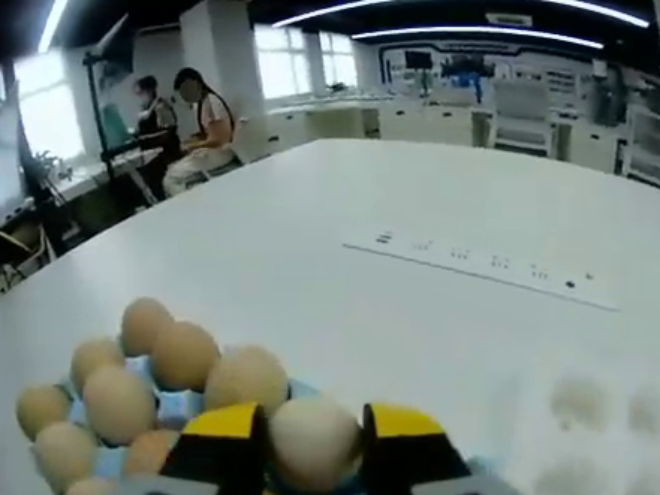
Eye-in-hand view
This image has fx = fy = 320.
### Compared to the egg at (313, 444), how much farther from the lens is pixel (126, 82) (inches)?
124.2 inches

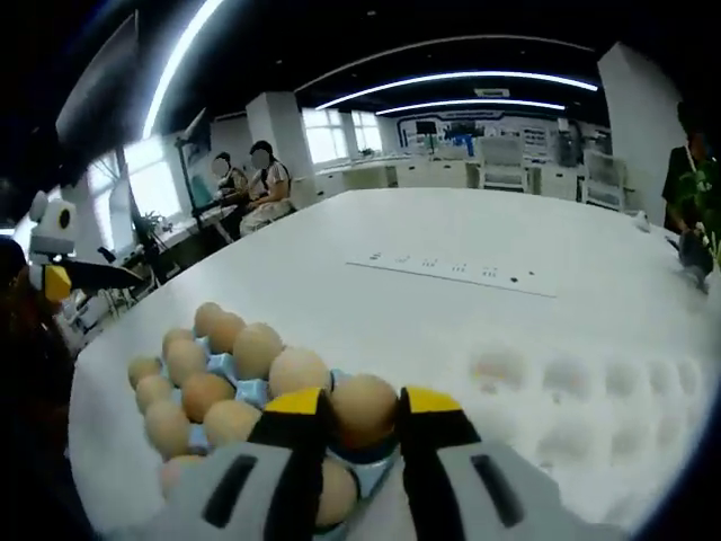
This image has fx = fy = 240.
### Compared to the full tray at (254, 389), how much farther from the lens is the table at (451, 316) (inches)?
3.4 inches

